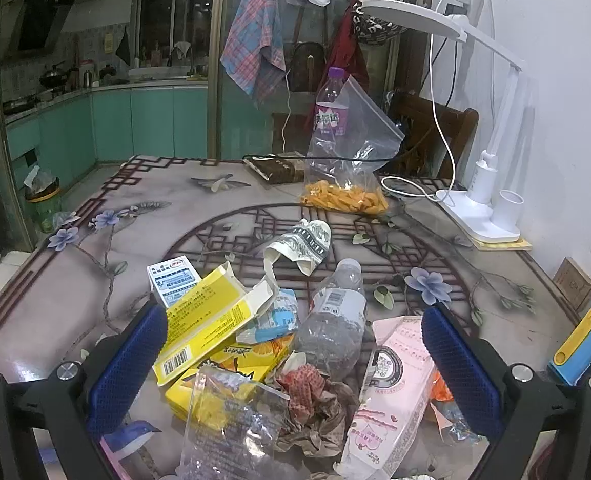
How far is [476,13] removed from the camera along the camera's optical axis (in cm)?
57.6

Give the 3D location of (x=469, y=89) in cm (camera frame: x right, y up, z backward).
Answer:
(47.7, 40.0, -69.7)

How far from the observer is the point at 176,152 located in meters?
2.568

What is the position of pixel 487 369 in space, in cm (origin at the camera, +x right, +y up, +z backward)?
(5.2, -3.6, -7.0)

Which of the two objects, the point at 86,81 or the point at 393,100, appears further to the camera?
the point at 86,81

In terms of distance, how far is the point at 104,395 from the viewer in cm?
6.3

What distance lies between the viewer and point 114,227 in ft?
1.473

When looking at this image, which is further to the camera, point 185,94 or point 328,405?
point 185,94

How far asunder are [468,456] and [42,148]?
253.6cm

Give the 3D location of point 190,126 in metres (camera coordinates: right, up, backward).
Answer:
(-0.886, 0.947, -2.453)

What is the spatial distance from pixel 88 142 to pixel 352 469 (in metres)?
3.002

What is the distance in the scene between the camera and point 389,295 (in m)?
0.384

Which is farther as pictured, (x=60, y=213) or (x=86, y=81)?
(x=86, y=81)

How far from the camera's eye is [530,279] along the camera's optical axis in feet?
1.397

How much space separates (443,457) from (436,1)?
120.3 cm

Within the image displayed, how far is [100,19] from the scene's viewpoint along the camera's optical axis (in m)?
2.168

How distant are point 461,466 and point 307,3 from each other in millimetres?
1213

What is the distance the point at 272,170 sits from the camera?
625 mm

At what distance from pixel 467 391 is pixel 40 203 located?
2.142 metres

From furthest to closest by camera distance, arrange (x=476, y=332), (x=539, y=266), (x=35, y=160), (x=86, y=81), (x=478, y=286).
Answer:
(x=86, y=81), (x=35, y=160), (x=539, y=266), (x=478, y=286), (x=476, y=332)

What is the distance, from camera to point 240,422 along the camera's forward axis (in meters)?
0.188

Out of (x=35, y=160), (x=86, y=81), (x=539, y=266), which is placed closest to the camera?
(x=539, y=266)

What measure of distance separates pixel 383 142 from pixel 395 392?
507mm
